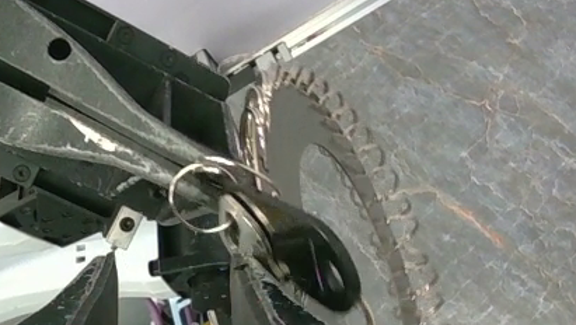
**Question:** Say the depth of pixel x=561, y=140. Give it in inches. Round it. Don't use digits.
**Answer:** twenty-one inches

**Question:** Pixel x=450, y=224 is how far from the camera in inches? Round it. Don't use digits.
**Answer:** twenty-one inches

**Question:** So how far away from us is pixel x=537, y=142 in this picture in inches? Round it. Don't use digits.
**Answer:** twenty-two inches

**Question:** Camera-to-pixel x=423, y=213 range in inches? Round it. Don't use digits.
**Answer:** twenty-two inches

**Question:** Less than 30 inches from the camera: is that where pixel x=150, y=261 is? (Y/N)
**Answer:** Y

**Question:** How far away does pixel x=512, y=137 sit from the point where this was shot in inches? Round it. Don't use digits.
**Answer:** twenty-two inches

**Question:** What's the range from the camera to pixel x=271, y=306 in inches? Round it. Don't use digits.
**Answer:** four inches

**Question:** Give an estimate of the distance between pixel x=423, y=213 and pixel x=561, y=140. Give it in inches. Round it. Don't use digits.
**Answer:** five inches

